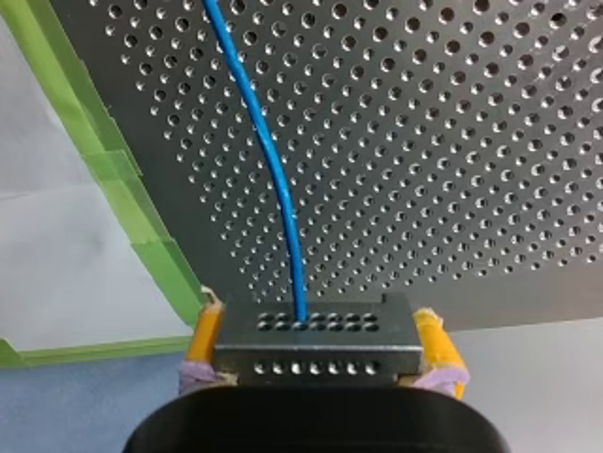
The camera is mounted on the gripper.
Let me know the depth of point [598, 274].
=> Approx. 440 mm
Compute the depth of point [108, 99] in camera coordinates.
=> Approx. 416 mm
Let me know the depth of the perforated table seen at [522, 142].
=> Approx. 379 mm
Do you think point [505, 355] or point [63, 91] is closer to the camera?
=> Point [63, 91]
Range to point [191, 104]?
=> Approx. 406 mm
